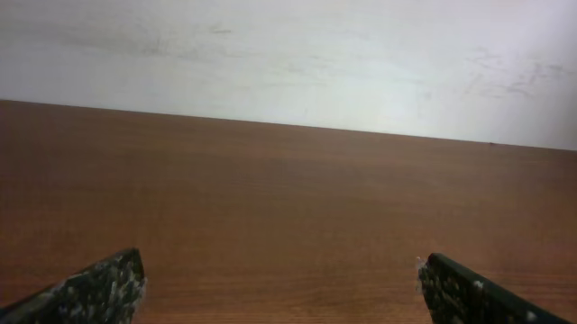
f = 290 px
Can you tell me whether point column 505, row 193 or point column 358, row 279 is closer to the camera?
point column 358, row 279
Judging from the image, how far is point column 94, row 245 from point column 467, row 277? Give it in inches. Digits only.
12.9
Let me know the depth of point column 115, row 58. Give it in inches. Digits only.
20.8
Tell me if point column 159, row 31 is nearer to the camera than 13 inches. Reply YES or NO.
NO
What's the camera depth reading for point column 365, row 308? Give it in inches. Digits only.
10.9
